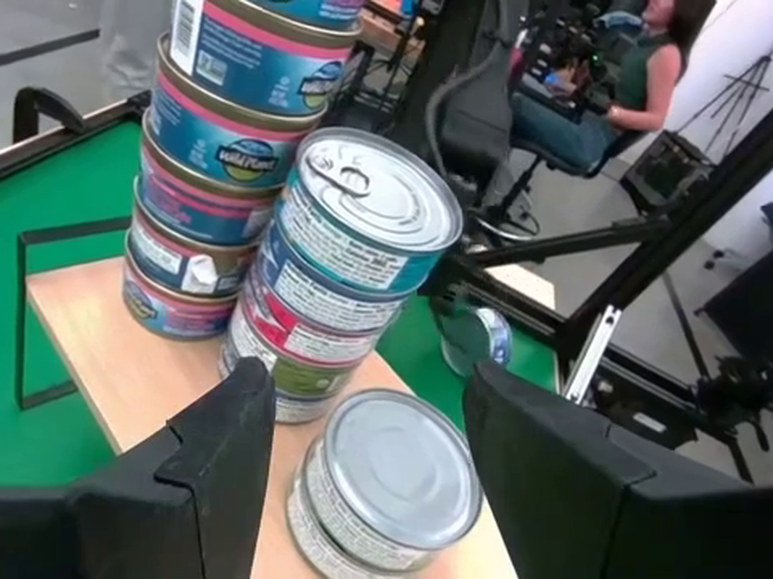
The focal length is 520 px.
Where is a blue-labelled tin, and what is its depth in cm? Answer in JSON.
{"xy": [340, 307], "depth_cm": 24.9}
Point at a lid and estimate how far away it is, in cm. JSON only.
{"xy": [401, 472], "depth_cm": 25.1}
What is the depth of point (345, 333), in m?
0.263
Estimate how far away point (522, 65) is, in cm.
203.7
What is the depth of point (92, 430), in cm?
42.9
